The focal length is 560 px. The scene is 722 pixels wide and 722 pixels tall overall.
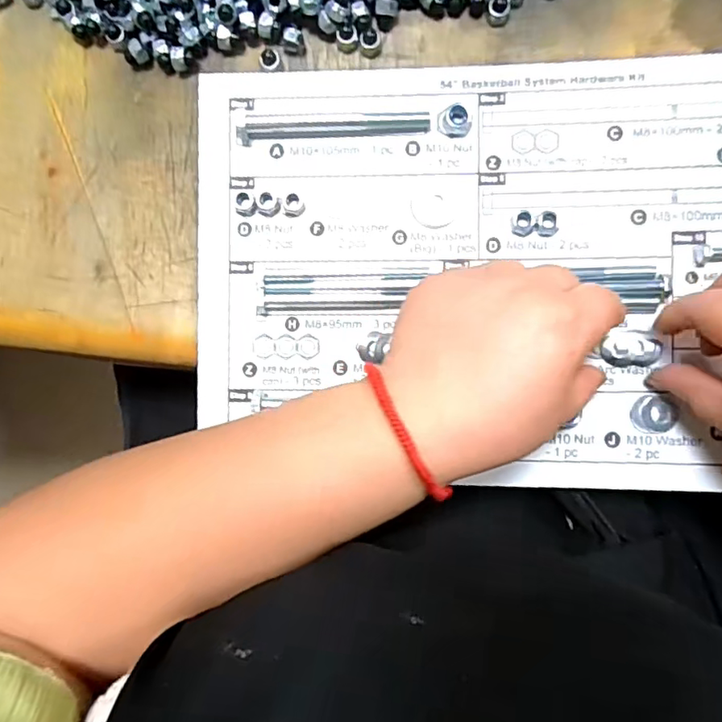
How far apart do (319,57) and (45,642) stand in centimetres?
32.7

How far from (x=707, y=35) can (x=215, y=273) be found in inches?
12.36

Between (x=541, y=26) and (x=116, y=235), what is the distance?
28.2 centimetres

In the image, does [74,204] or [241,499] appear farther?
[74,204]

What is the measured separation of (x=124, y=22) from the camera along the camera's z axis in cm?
32.9

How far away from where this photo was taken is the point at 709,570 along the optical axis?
0.353 metres

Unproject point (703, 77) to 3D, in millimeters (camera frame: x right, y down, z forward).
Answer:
(192, -159, 314)

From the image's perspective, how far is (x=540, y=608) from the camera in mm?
193

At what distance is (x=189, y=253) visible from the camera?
340mm

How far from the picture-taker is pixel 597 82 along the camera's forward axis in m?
0.318

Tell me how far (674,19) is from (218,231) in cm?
29.0

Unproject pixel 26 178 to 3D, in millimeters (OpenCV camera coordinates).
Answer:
(-207, -113, 346)

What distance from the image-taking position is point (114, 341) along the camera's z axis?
34.1cm

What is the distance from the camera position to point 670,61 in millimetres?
316

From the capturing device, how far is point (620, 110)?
317mm

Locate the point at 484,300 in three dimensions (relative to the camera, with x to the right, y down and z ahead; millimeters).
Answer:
(51, -25, 232)

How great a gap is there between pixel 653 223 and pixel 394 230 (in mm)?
145

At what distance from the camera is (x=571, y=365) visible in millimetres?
228

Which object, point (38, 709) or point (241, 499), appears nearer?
point (38, 709)

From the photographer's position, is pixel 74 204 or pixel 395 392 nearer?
pixel 395 392

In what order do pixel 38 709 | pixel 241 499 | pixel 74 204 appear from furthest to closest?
pixel 74 204
pixel 241 499
pixel 38 709

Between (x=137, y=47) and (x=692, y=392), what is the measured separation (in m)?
0.362

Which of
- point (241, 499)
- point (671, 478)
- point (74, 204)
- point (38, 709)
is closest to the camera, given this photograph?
point (38, 709)
